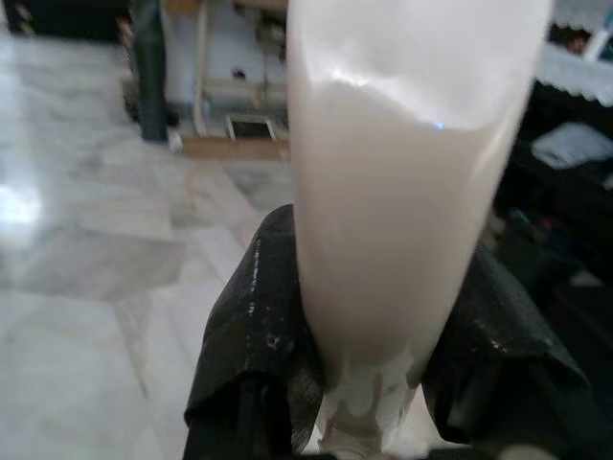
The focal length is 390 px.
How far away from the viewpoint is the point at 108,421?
2.661 feet

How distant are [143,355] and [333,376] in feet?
3.281

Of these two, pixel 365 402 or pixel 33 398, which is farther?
pixel 33 398

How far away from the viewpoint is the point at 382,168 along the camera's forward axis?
62 mm

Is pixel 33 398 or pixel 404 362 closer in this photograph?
pixel 404 362

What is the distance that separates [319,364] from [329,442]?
0.094ft

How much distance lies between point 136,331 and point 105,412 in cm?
20.7

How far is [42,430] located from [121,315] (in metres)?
0.295

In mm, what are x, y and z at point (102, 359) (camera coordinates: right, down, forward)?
(-479, 315, 906)

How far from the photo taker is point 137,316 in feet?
3.346

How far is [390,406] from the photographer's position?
72mm

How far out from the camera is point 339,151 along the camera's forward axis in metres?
0.064

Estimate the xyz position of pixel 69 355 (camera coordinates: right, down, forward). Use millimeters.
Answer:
(-553, 302, 900)

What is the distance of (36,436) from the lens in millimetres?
776

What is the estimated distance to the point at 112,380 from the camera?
87.2 centimetres

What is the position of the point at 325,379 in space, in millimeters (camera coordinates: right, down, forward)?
(3, 25, 63)

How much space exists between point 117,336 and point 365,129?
1.060 meters

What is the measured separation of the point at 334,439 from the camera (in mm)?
78

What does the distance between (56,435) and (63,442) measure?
0.022m

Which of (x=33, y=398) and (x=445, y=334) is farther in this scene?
(x=33, y=398)

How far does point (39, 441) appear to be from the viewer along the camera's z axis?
0.772 metres
